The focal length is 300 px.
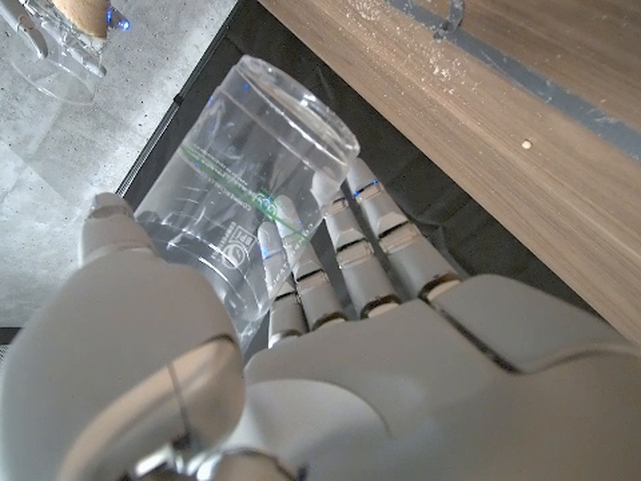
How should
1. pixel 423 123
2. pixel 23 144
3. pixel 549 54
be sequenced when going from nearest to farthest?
1. pixel 549 54
2. pixel 423 123
3. pixel 23 144

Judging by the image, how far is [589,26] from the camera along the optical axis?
0.155m

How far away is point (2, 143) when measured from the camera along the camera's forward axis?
72.0cm

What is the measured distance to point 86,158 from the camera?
2.913 feet

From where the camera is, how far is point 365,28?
0.347 metres

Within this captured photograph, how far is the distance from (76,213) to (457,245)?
122.7 cm

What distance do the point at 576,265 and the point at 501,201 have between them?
0.300 feet

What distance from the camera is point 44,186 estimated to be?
865mm

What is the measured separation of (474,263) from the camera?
1.477 feet

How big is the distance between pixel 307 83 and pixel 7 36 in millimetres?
703

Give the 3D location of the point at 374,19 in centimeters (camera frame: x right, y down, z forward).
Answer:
(5.1, -20.2, 31.2)

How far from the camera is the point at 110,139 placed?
0.898 meters

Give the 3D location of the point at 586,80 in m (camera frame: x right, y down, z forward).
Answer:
(0.136, -0.076, 0.177)

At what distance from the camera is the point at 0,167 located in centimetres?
75.4

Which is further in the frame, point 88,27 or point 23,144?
point 23,144

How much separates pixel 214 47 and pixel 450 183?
770mm

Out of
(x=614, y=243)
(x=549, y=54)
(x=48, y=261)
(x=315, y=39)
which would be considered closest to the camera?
(x=549, y=54)

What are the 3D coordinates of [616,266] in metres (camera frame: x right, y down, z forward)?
(0.243, 0.021, 0.285)

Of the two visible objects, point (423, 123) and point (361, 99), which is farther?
point (361, 99)

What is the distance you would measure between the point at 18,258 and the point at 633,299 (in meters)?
1.555

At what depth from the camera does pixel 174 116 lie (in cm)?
88.8

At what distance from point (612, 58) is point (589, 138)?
0.057 meters

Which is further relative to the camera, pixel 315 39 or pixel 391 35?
pixel 315 39
